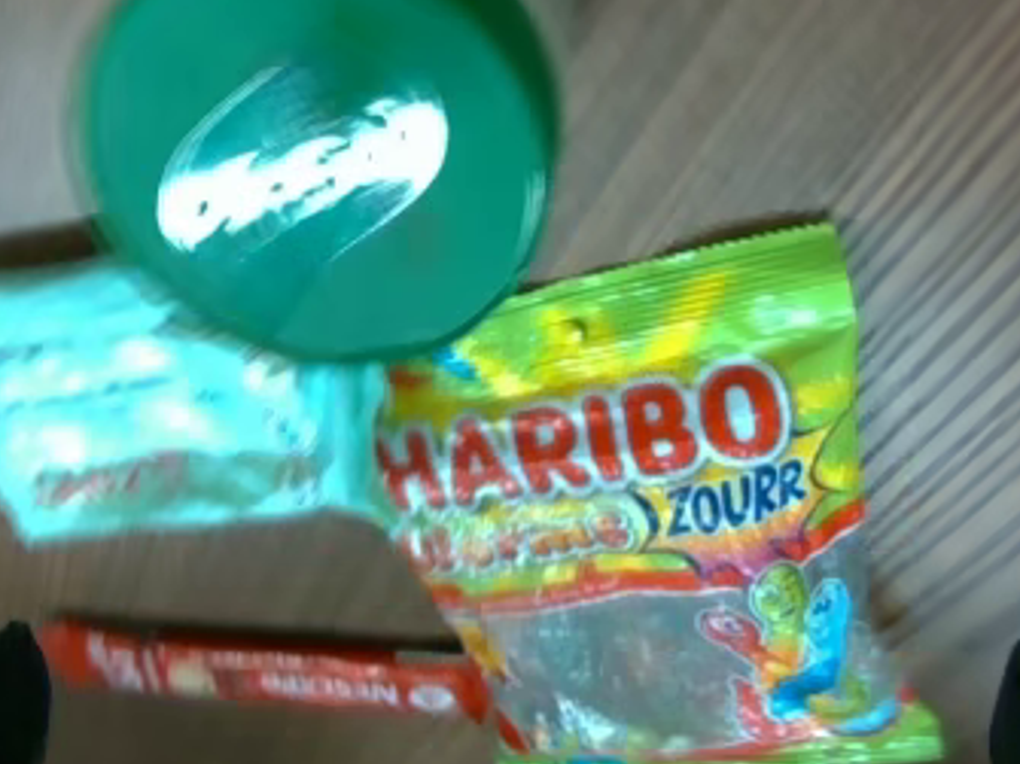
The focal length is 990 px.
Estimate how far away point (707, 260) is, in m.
0.23
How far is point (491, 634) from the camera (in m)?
0.28
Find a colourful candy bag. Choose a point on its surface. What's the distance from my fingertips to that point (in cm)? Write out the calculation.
Where the fingertips would meet: at (518, 681), depth ≈ 9.5 cm
Colourful candy bag: at (613, 448), depth ≈ 24.4 cm
Forward = object depth - fingertip depth = 24.4 - 9.5 = 14.9 cm
Right of the fingertips ≈ 2.3 cm
Down from the fingertips ≈ -0.3 cm
Total distance = √(forward² + right² + down²) = √(14.9² + 2.3² + (-0.3)²) = 15.1 cm
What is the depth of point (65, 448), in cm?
25.6
